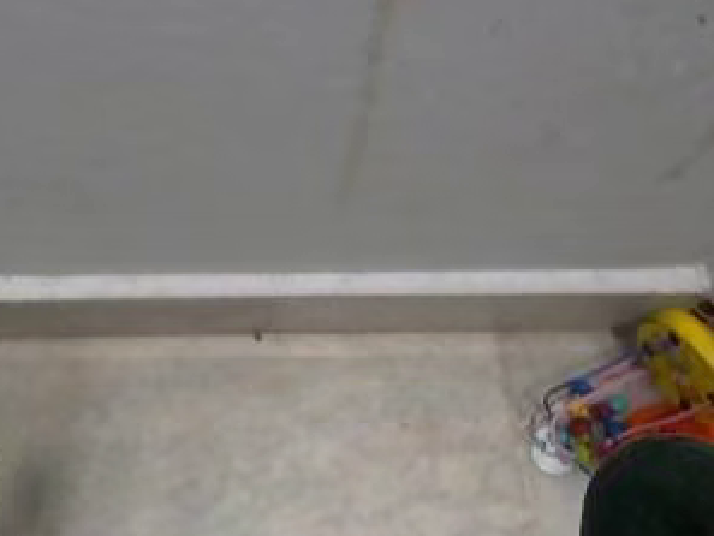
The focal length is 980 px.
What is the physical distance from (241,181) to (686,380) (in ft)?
1.254

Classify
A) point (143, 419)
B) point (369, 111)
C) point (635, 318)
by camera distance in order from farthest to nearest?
point (635, 318)
point (143, 419)
point (369, 111)

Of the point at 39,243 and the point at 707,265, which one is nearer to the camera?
the point at 39,243

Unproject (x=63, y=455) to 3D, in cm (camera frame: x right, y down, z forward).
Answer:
(-21.0, 13.4, 66.9)

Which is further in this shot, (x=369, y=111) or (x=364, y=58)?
(x=369, y=111)

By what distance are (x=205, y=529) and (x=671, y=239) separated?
0.362 m

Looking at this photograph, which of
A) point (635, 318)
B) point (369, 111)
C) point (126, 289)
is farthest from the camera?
point (635, 318)

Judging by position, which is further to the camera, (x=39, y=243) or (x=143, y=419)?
(x=143, y=419)

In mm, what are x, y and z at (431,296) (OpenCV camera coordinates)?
(48, 21, 674)

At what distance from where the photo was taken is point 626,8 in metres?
0.411

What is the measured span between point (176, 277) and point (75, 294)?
6.7cm

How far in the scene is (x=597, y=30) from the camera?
422mm

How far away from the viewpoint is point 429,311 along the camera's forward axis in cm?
70.0

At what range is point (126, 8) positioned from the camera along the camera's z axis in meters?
0.376

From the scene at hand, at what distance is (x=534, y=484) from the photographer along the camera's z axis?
722 millimetres

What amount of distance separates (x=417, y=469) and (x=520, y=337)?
13.1 cm

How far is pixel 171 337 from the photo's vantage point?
0.712m

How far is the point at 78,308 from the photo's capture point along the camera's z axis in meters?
0.640

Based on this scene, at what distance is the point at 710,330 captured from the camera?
68.7cm

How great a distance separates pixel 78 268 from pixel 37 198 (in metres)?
0.103

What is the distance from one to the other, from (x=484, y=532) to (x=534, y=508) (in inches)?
1.66

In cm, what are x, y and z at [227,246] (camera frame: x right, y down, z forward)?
(-7.9, -1.2, 59.1)

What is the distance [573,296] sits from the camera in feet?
2.282
